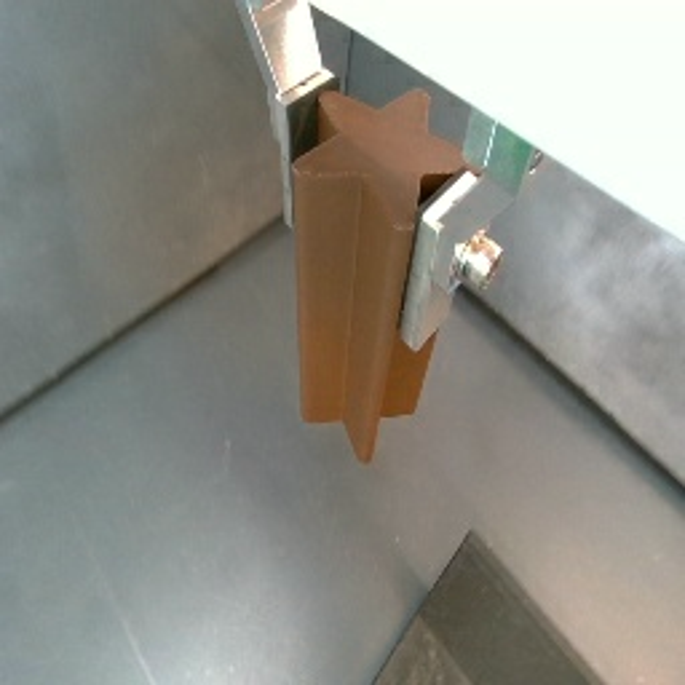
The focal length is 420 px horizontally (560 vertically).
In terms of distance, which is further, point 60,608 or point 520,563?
point 520,563

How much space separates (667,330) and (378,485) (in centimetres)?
17.9

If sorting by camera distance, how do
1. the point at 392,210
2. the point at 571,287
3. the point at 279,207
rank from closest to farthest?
the point at 392,210, the point at 571,287, the point at 279,207

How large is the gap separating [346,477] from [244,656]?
0.271 feet

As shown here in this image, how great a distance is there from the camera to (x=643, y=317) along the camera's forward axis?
0.243 metres

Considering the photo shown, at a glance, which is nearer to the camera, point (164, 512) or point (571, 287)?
point (164, 512)

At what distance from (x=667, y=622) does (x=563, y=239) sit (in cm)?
16.6

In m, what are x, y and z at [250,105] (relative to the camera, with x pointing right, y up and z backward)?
(-0.060, 0.128, -0.297)

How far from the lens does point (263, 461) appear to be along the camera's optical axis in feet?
0.768

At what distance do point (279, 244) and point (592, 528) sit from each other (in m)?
0.241

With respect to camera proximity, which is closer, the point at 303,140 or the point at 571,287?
the point at 303,140

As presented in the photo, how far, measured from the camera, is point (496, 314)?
286mm

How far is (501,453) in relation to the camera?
0.807 ft

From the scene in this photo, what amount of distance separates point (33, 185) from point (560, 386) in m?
0.328

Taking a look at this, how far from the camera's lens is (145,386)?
0.823 ft

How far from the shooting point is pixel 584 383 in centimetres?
25.5

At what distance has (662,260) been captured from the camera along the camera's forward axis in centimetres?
24.0

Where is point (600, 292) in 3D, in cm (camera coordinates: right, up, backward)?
(16.2, 2.4, -25.3)

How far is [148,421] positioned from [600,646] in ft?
0.827

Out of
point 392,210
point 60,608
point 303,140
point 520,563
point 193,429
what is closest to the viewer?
point 392,210

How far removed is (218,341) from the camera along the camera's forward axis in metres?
0.269

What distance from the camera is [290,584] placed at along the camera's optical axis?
0.676 ft

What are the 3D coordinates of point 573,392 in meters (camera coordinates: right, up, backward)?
(0.155, -0.022, -0.269)
